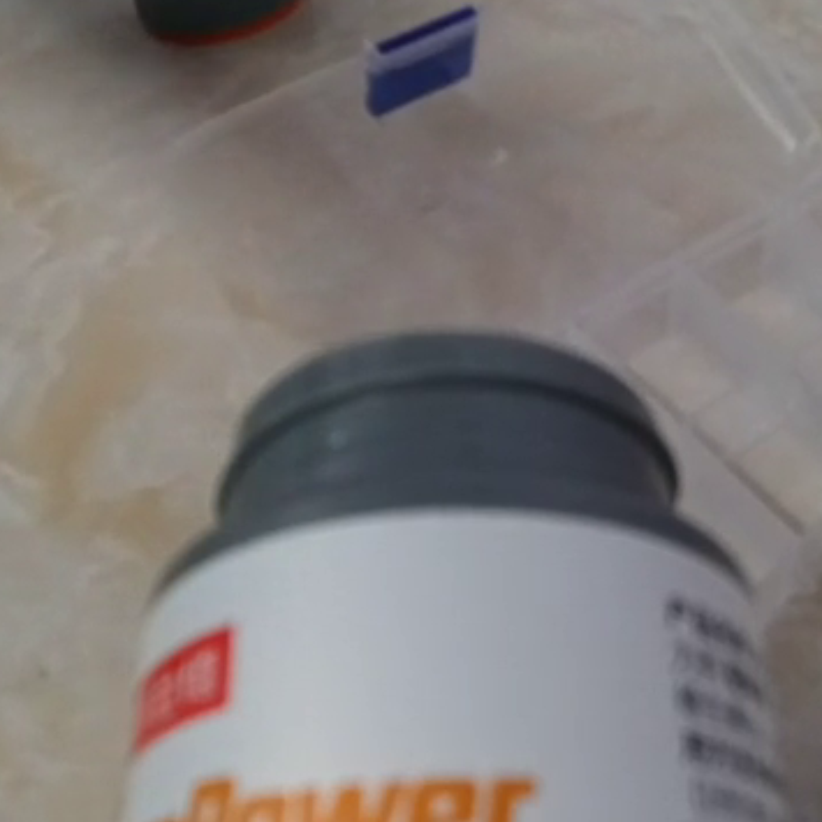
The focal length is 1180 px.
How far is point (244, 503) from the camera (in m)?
0.09
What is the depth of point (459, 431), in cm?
8.7
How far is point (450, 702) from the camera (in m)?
0.07
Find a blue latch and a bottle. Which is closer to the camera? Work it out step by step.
Blue latch: pixel (427, 59), depth ≈ 23.1 cm
Bottle: pixel (457, 793), depth ≈ 6.7 cm
Depths: 6.7 < 23.1
Closer to the camera: bottle
